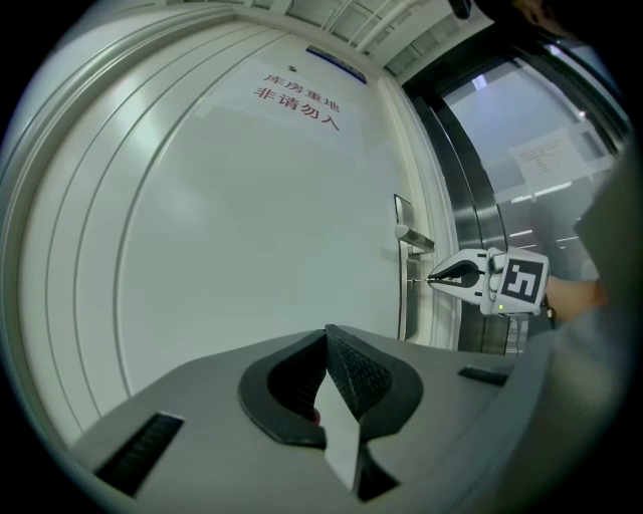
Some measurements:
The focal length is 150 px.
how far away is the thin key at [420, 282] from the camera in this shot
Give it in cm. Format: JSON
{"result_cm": 31.2}
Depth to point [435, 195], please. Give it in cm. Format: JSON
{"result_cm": 36.3}
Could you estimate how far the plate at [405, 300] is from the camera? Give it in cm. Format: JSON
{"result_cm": 28.1}
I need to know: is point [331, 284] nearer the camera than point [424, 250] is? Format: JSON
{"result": true}
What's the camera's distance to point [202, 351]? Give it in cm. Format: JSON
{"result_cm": 11.9}
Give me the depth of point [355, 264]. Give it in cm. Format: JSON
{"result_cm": 23.6}
